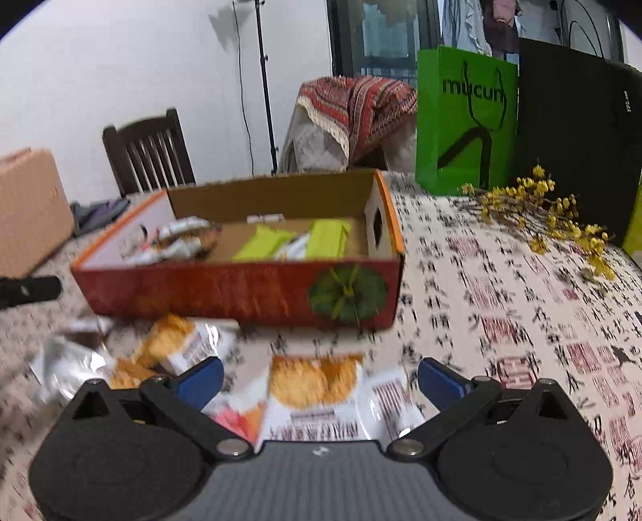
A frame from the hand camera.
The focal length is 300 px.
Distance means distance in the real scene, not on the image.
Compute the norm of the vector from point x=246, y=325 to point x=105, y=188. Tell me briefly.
Around 34.5 inches.
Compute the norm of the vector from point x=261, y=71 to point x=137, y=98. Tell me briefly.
Around 33.3 inches.
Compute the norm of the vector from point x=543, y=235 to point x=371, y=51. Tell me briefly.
Around 72.9 inches.
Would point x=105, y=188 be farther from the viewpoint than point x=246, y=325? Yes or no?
yes
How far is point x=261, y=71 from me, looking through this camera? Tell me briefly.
Somewhere near 52.8 inches.
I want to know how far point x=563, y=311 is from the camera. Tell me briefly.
Around 9.2 inches.
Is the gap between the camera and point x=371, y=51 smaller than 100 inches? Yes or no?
yes
